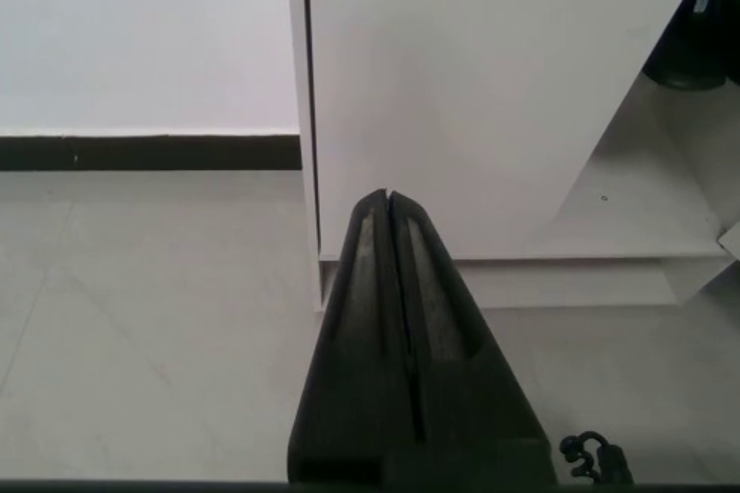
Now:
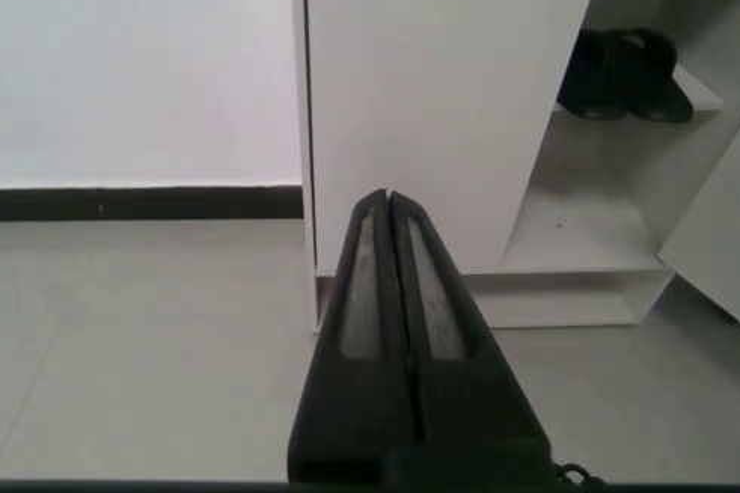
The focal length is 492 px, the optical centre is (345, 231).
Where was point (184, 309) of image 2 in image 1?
[173, 280]
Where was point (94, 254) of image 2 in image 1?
[71, 212]
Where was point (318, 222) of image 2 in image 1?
[322, 205]
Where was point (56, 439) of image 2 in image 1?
[37, 430]
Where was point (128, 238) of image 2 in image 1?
[109, 194]
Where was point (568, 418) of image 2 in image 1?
[594, 412]
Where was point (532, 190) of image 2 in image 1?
hidden
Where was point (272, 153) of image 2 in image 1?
[271, 103]
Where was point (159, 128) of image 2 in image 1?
[133, 69]
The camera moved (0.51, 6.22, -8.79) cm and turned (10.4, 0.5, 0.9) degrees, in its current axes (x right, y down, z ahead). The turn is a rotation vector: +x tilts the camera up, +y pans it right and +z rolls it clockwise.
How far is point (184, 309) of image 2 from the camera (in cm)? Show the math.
In image 1: (173, 280)
Lens distortion: small
With the camera's turn undone = (173, 280) rotated by (-10.4, -0.5, -0.9) degrees = (163, 376)
Parallax in y = 376 − 309 = 67 px
Pixels from centre = 376 − 231 = 145 px
Depth = (focal length × move down − pixels from centre × move ahead) ÷ parallax = (492 × 6.22 − 145 × (-8.79)) ÷ 67 = (3060.24 − (-1274.55)) ÷ 67 = 4334.79 ÷ 67 = 64.7 cm
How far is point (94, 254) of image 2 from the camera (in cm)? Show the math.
In image 1: (71, 212)
Lens distortion: small
With the camera's turn undone = (71, 212) rotated by (-10.4, -0.5, -0.9) degrees = (63, 306)
Parallax in y = 306 − 254 = 52 px
Pixels from centre = 306 − 231 = 75 px
Depth = (focal length × move down − pixels from centre × move ahead) ÷ parallax = (492 × 6.22 − 75 × (-8.79)) ÷ 52 = (3060.24 − (-659.25)) ÷ 52 = 3719.49 ÷ 52 = 71.5 cm
